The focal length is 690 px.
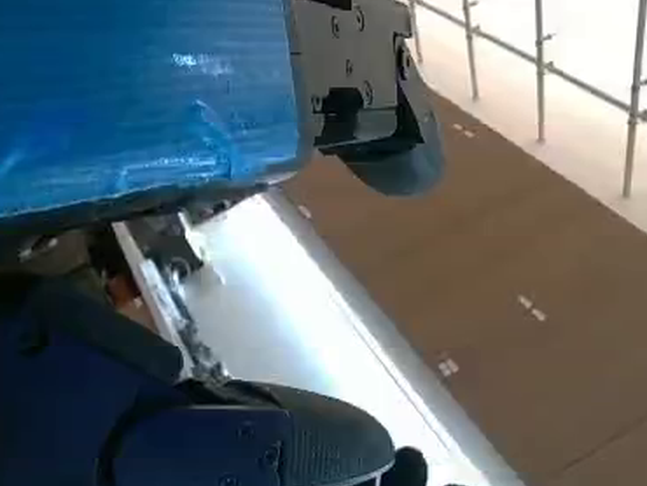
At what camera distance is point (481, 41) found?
362.8 cm

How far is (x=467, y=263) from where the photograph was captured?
2485mm

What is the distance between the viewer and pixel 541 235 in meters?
2.512

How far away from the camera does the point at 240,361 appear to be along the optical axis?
8.289ft

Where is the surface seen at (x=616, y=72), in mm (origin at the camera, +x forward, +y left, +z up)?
(3042, -1267, 734)

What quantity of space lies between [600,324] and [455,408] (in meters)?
0.545

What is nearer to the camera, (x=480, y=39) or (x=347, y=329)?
(x=347, y=329)

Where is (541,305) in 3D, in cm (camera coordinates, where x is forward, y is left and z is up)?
(228.0, -72.2, -20.8)

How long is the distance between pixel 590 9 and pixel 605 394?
1821mm

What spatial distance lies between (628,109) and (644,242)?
0.824 m

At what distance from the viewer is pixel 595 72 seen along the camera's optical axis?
3.129 m

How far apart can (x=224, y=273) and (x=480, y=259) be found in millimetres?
1059

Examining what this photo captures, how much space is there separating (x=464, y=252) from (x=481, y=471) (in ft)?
2.829

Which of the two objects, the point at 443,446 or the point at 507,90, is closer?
the point at 443,446

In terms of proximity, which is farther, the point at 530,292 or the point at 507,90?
the point at 507,90

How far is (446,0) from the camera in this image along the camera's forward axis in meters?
3.767

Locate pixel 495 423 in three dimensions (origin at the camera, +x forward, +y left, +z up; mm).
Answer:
(2002, -509, -536)

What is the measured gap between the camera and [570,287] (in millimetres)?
2309

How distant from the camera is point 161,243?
2973mm

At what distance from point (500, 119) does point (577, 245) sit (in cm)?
127.6

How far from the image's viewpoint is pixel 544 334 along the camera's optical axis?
7.196 feet
